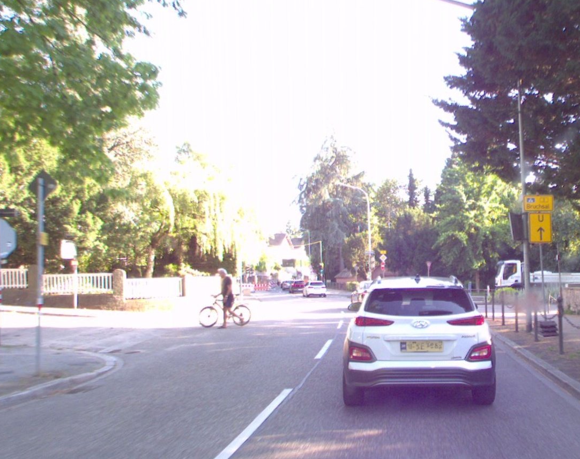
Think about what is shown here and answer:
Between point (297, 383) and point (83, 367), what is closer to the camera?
point (297, 383)

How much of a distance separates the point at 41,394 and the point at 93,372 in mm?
1431

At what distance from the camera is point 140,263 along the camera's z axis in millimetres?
30943

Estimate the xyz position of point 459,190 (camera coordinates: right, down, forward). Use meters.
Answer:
(15.46, -3.56, 45.33)

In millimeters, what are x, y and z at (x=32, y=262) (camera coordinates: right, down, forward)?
(-10161, 1489, 24189)

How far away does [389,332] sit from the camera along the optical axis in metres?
5.42

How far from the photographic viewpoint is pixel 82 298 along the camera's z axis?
2343 centimetres

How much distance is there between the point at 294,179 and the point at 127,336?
62.8 m

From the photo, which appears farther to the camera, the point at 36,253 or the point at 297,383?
the point at 36,253

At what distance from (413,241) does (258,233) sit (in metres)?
25.7

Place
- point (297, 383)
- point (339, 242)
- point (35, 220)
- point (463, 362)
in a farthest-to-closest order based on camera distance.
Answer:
point (339, 242) > point (35, 220) > point (297, 383) > point (463, 362)

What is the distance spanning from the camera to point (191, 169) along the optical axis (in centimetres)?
2602

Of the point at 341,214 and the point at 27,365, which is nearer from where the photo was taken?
the point at 27,365

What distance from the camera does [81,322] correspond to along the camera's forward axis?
1860 cm

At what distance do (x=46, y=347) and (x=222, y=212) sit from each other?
14.6 m

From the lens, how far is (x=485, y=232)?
45.1m

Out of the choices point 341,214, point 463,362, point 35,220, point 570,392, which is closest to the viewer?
point 463,362

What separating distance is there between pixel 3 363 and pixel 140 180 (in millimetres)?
15302

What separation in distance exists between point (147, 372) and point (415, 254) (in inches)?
1690

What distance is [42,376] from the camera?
9167mm

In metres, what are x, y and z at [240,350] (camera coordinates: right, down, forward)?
(-0.98, 2.64, 11.75)

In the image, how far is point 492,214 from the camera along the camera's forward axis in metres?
46.8

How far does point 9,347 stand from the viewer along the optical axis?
1334cm
